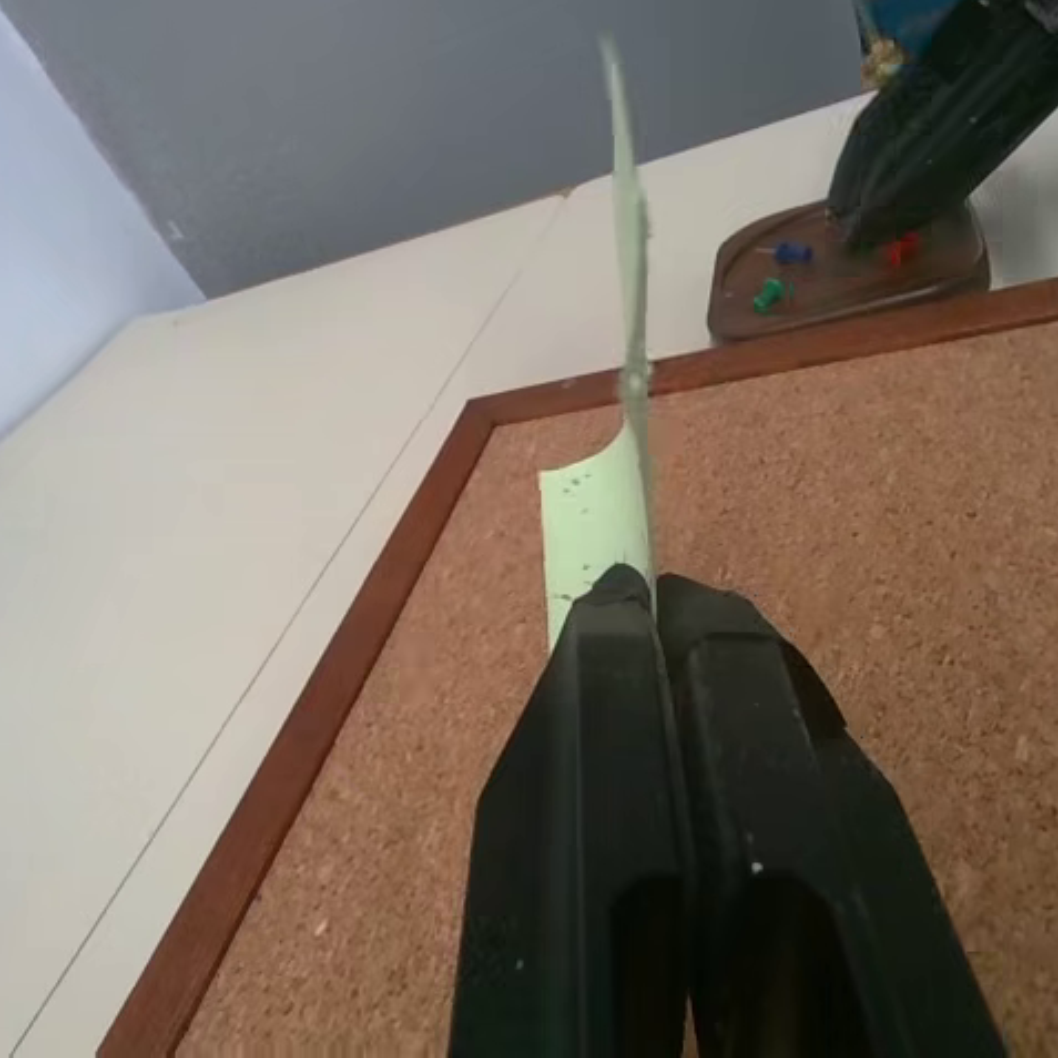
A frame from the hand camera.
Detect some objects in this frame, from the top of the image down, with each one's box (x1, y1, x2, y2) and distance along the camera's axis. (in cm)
1. brown wooden tray: [708, 202, 989, 342]; 26.5 cm
2. blue push pin: [774, 242, 814, 266]; 30.5 cm

